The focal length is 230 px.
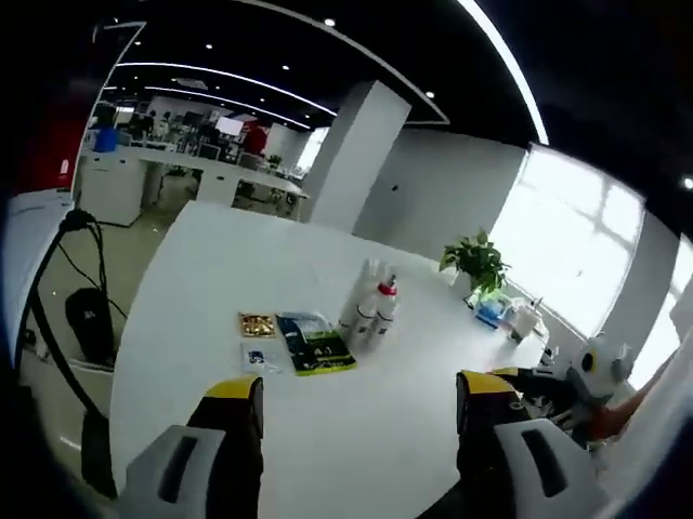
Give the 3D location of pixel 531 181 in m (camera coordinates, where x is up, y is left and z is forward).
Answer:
(1.060, -1.999, 1.899)

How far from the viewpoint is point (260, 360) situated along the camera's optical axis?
0.297 metres

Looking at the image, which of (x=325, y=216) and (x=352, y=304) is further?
(x=325, y=216)

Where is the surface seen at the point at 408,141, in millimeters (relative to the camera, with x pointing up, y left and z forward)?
(2176, -852, 3242)

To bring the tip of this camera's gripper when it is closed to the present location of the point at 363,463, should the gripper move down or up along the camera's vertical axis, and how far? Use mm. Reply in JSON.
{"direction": "down", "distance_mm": 180}

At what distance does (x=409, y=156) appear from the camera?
3191 millimetres

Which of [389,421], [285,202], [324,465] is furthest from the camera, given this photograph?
[285,202]

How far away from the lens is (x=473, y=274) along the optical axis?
1081mm

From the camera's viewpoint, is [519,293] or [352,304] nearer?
[352,304]

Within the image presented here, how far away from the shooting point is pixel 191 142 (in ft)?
10.190

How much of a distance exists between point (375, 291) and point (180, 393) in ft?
1.158

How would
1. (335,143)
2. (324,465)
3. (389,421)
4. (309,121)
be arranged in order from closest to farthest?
(324,465), (389,421), (335,143), (309,121)

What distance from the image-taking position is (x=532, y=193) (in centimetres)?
189.8

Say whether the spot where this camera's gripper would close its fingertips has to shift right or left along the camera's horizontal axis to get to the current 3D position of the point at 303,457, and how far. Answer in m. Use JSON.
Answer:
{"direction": "left", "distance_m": 0.057}

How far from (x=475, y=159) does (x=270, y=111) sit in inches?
200.92

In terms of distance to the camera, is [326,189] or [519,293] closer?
[519,293]

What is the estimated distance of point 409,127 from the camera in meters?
3.252

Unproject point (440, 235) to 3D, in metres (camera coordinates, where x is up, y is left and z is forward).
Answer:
(0.482, -1.051, 2.732)

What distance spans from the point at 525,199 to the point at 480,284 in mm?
1805

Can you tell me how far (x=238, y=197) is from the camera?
3503 mm

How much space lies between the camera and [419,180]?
3.026m

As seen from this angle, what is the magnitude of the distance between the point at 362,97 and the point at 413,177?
55.13 inches

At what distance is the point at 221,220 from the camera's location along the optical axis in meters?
0.715

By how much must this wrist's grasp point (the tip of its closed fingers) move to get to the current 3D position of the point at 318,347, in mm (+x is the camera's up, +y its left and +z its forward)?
(-79, 64, 256)

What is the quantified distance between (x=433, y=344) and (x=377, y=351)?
19.9cm

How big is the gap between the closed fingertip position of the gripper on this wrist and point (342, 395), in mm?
222

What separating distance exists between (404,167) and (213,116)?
4.820 m
